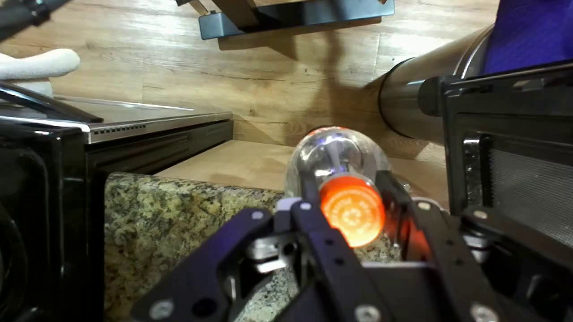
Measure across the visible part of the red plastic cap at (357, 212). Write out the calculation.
Actual span ~ 3.3 cm
Edge pixels: (328, 181), (378, 235)
Apparent span = sqrt((378 - 328)**2 + (235 - 181)**2) = 74 px
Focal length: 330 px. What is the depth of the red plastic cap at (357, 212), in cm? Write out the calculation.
Distance from the camera = focal length * actual span / apparent span = 330 * 3.3 / 74 = 14.7 cm
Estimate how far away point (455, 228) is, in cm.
11.9
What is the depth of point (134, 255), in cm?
45.1
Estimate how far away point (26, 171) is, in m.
0.383
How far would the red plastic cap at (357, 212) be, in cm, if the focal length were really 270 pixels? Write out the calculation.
Distance from the camera = focal length * actual span / apparent span = 270 * 3.3 / 74 = 12.0 cm
